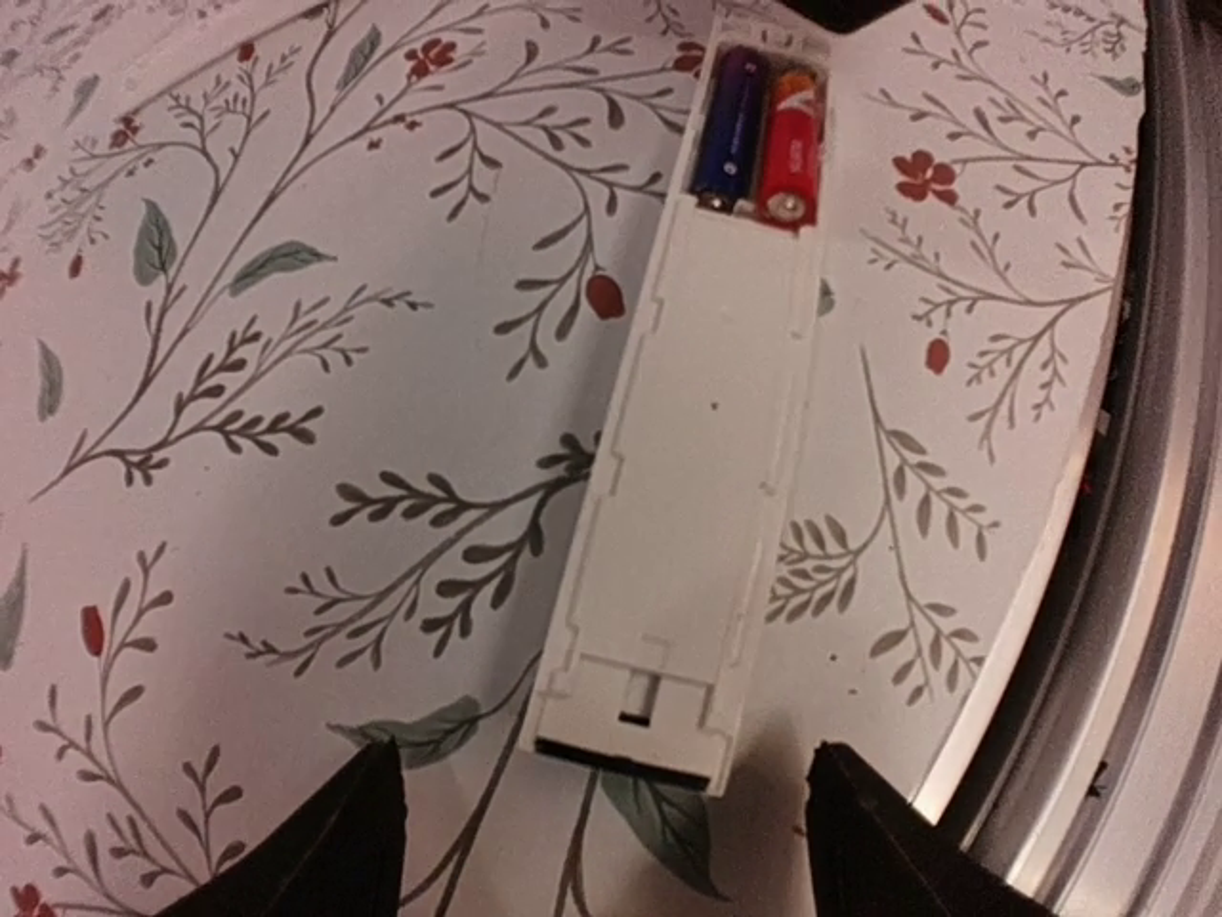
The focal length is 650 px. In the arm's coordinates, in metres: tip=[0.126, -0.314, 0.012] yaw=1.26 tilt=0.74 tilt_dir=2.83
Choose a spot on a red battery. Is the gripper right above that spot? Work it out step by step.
Red battery: pixel (793, 144)
Spot straight below the gripper: (607, 769)
Error right in the picture ≈ 0.035 m
Error up in the picture ≈ 0.107 m
Picture right, in the arm's axes = (cos(yaw), sin(yaw)) = (cos(1.26), sin(1.26)) = (0.306, 0.952)
Picture up, in the arm's axes = (-sin(yaw), cos(yaw)) = (-0.952, 0.306)
Move = error right × picture right + error up × picture up = 0.035 × (0.306, 0.952) + 0.107 × (-0.952, 0.306) = (-0.091, 0.066) m
Target = tip + move = (0.126, -0.314) + (-0.091, 0.066) = (0.035, -0.248) m
Length of the move = √((-0.091)² + 0.066²) = 0.112 m
Lined up (within 0.02 m)? 0.112 ≥ 0.02, so no
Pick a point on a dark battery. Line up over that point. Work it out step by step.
Dark battery: pixel (732, 130)
Spot straight below the gripper: (607, 769)
Error right in the picture ≈ 0.024 m
Error up in the picture ≈ 0.112 m
Picture right, in the arm's axes = (cos(yaw), sin(yaw)) = (cos(1.26), sin(1.26)) = (0.306, 0.952)
Picture up, in the arm's axes = (-sin(yaw), cos(yaw)) = (-0.952, 0.306)
Move = error right × picture right + error up × picture up = 0.024 × (0.306, 0.952) + 0.112 × (-0.952, 0.306) = (-0.099, 0.057) m
Target = tip + move = (0.126, -0.314) + (-0.099, 0.057) = (0.027, -0.257) m
Length of the move = √((-0.099)² + 0.057²) = 0.114 m
Lined up to begin with (within 0.02 m)? 0.114 ≥ 0.02, so no
